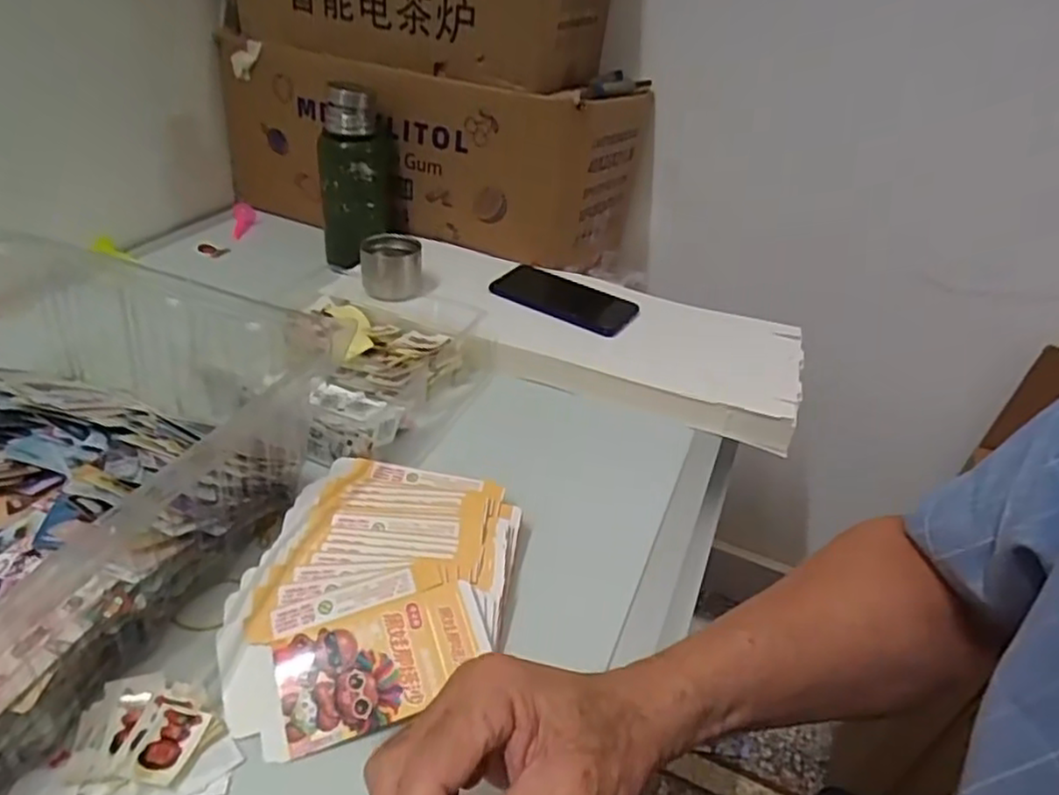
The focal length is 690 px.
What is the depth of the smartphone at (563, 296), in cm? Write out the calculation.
Edge pixels: (500, 277), (629, 323)
Actual size across the line of sight ≈ 15.2 cm
Apparent size = sqrt((629 - 500)^2 + (323 - 277)^2) = 137 px
Depth = focal length * actual size / apparent size = 690 * 15.2 / 137 = 76.6 cm
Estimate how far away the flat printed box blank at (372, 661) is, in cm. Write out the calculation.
Edge pixels: (224, 716), (487, 635)
Actual size across the line of sight ≈ 15.8 cm
Apparent size = sqrt((487 - 224)^2 + (716 - 635)^2) = 275 px
Depth = focal length * actual size / apparent size = 690 * 15.8 / 275 = 39.6 cm
